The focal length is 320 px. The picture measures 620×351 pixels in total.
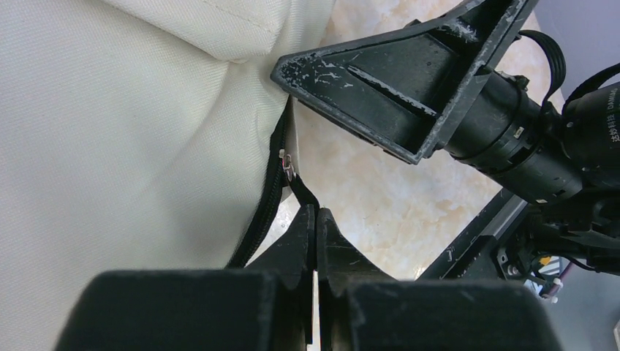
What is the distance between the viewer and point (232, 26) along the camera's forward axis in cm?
17.2

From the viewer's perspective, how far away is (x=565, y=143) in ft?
0.59

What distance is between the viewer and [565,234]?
23.4cm

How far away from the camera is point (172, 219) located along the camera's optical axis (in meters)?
0.21

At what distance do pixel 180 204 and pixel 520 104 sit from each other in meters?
0.22

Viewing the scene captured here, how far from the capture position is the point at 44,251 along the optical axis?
180 mm

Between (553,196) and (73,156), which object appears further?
(553,196)

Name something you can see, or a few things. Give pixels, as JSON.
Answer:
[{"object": "metal slider", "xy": [287, 162]}]

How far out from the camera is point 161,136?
0.20 m

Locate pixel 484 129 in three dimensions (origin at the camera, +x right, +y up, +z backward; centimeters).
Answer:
(10.0, 2.7, -18.5)

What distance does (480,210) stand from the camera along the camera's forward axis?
41.0cm

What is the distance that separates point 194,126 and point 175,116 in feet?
0.04

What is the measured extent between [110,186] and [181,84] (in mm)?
76

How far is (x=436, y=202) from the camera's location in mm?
363

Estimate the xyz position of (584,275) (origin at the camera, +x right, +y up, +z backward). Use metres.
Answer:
(0.453, -0.168, -0.525)

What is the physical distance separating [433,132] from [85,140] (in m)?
0.19

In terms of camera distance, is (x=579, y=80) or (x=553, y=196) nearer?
(x=553, y=196)
